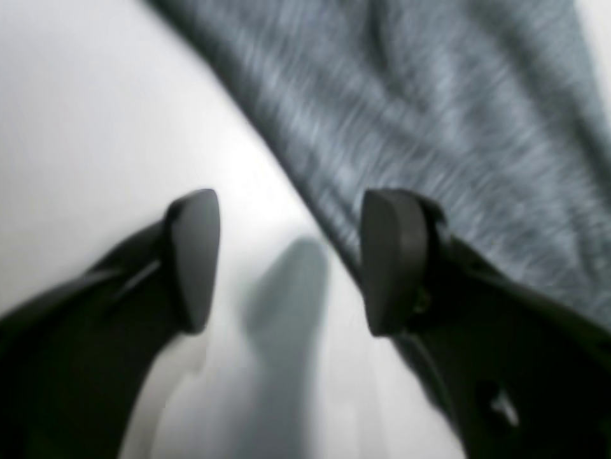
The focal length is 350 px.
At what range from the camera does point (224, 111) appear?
0.431 feet

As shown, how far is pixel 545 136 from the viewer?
6.71 inches

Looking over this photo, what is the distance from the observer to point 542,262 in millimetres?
164

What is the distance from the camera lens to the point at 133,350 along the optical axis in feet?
0.244

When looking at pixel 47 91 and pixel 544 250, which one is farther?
pixel 544 250

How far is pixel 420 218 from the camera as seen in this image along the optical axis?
0.083 meters

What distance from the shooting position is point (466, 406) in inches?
3.05

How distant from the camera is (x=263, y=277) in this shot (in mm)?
126

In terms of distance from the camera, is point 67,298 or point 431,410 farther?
point 431,410

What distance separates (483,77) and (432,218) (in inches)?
4.67

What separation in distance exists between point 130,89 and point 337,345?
120mm

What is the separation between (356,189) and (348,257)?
0.092ft

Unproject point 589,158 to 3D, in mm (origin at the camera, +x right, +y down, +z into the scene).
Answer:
(143, -36, 177)

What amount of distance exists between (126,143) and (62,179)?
0.023 m

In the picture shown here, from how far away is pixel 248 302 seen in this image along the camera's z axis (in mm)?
122

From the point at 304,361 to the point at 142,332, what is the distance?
0.219 ft

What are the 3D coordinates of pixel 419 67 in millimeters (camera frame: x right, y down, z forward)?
(51, -72, 157)

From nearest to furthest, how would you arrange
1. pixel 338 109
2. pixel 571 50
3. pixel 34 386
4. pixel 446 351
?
pixel 34 386, pixel 446 351, pixel 338 109, pixel 571 50

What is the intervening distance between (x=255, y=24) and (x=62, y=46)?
0.224 feet

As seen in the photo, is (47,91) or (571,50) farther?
(571,50)

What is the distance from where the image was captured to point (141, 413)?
0.103 m

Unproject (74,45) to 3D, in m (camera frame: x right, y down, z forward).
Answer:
(-0.079, -0.063, 0.115)

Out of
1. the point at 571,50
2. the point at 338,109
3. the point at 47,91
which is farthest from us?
the point at 571,50
